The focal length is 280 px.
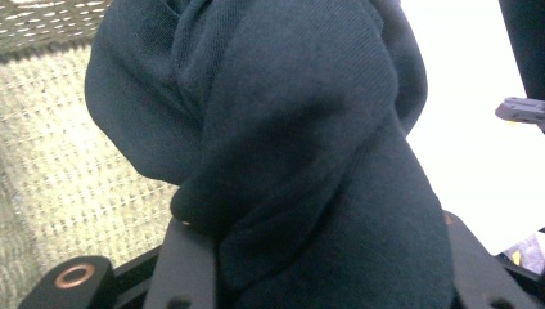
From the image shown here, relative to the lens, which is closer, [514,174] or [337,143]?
[337,143]

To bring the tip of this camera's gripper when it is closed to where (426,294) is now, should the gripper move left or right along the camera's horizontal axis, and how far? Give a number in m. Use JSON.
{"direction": "right", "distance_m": 0.021}

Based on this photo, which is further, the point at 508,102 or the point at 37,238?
the point at 508,102

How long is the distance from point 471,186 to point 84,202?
57.0cm

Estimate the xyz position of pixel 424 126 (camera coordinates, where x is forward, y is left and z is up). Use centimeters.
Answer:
(45.0, -24.6, 4.5)

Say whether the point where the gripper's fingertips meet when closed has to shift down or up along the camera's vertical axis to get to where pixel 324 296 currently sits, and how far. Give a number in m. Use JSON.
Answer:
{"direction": "down", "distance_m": 0.024}

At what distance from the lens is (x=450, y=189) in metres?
0.462

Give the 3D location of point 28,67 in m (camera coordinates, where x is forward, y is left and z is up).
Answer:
(0.284, 0.250, 0.089)

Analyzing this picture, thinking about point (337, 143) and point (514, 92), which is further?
point (514, 92)

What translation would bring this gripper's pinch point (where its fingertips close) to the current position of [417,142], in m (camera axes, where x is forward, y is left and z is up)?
(0.330, -0.221, 0.027)

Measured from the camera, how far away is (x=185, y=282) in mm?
60

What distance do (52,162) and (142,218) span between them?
10.6cm

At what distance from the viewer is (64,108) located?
0.292 m

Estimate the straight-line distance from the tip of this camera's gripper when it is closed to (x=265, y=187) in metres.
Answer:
0.050

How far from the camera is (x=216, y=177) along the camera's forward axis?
0.067 meters

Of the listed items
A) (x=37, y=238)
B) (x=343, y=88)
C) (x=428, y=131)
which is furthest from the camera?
(x=428, y=131)

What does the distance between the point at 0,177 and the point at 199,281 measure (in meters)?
0.328

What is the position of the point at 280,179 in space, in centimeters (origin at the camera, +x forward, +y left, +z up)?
(6.2, -0.2, -0.6)

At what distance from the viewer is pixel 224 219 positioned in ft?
0.235

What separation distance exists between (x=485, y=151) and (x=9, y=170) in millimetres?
673

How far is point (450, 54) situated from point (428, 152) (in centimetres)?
17.7

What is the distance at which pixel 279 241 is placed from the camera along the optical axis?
0.211 feet

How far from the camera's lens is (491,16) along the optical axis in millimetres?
502

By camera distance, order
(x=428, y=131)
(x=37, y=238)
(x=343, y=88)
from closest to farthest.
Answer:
(x=343, y=88) → (x=37, y=238) → (x=428, y=131)

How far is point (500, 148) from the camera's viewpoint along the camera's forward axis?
0.502 metres

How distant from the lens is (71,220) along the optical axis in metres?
0.287

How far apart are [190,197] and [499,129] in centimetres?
61.4
